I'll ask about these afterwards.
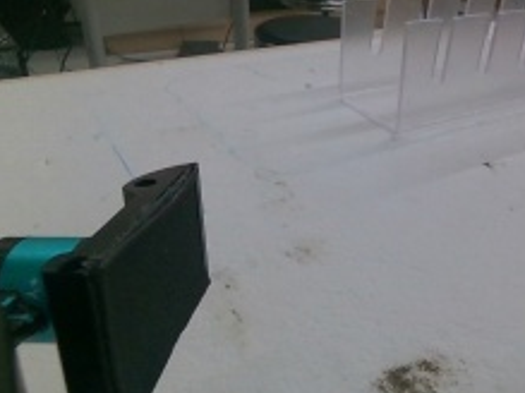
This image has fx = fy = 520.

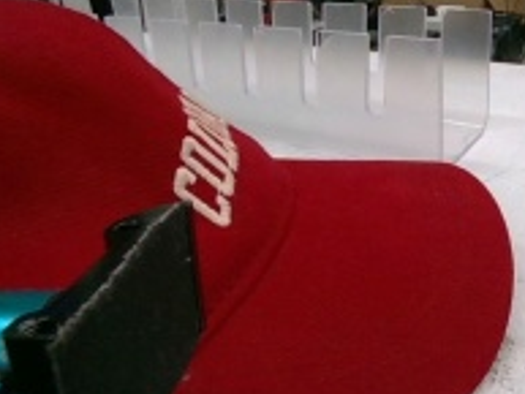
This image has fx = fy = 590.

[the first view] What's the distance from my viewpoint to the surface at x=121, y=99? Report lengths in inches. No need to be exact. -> It's 14 in away.
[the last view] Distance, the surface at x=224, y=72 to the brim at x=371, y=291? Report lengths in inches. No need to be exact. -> It comes to 7 in.
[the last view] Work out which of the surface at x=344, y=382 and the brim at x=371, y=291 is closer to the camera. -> The surface at x=344, y=382, by the look of it.
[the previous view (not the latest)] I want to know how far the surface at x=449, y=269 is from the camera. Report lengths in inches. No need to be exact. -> 8 in or so.
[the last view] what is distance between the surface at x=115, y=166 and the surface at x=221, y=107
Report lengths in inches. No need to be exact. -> Roughly 7 in.
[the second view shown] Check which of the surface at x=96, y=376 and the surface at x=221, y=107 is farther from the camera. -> My answer is the surface at x=221, y=107.
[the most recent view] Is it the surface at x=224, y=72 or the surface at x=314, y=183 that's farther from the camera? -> I think the surface at x=224, y=72.
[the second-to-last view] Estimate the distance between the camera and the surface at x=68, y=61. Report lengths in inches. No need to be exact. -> It's 89 in away.
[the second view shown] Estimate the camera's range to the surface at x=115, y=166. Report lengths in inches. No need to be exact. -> That's 7 in.
